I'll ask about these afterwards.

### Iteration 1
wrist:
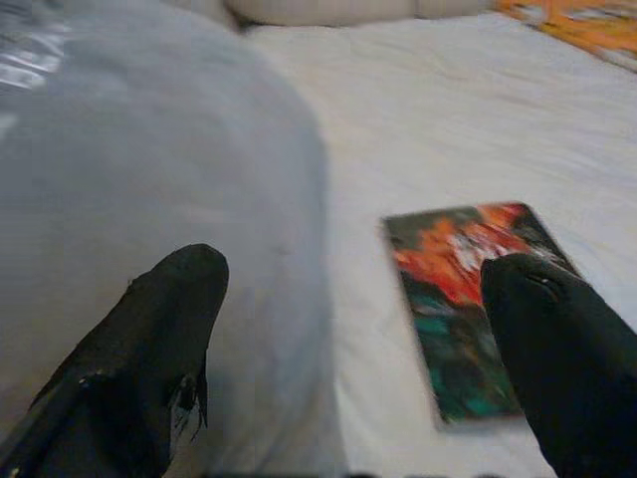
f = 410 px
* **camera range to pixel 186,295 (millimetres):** 77

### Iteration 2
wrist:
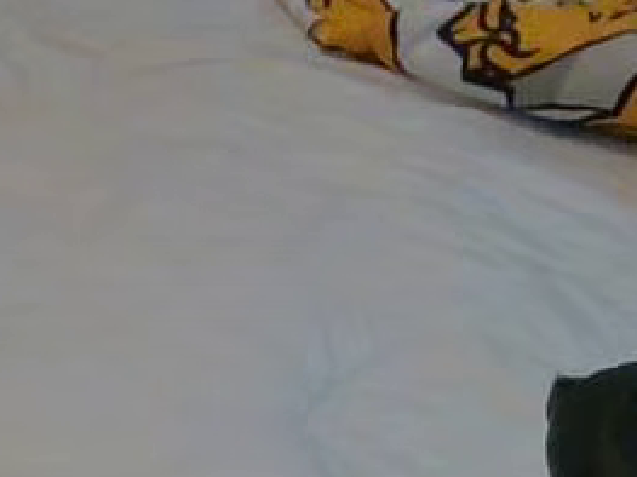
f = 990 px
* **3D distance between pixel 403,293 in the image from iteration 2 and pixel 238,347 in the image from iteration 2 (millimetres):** 96
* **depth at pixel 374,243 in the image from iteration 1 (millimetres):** 406
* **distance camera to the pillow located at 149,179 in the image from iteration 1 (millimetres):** 184
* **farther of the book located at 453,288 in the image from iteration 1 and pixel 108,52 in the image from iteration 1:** book located at 453,288 in the image from iteration 1
